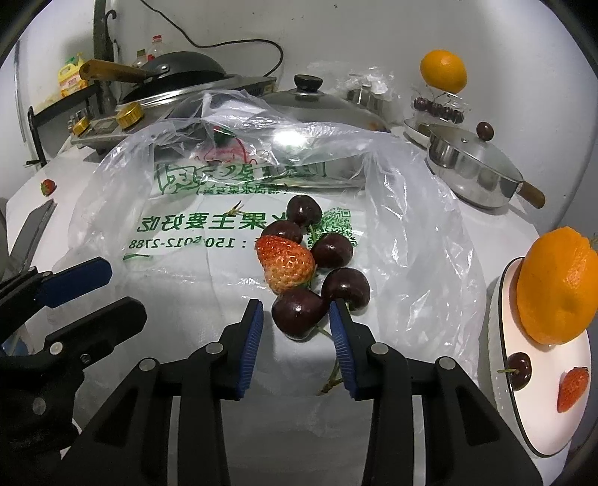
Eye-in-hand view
<question>How far is the point at (355, 314) from where the picture was taken?
(A) 13 centimetres (B) 20 centimetres</question>
<answer>A</answer>
<question>The large lid seen at (318, 101) — depth?
(A) 13 centimetres (B) 6 centimetres (C) 3 centimetres (D) 28 centimetres</question>
<answer>D</answer>
<question>depth check: the point at (397, 172) beyond the lidded pot seen at (475, 168)?
(A) Yes (B) No</question>
<answer>B</answer>
<question>Would you say the point at (259, 388) or the point at (163, 256) is farther from the camera?
(A) the point at (259, 388) (B) the point at (163, 256)</question>
<answer>B</answer>
<question>Pick the nearer of the point at (321, 193) and the point at (298, 327).
(A) the point at (321, 193) (B) the point at (298, 327)</question>
<answer>B</answer>
<question>Estimate the distance between the camera and the point at (420, 358).
(A) 5 centimetres (B) 18 centimetres (C) 9 centimetres</question>
<answer>C</answer>
<question>How far is the lidded pot seen at (475, 168) located from the large lid seen at (318, 101)?
(A) 11 centimetres (B) 23 centimetres</question>
<answer>B</answer>
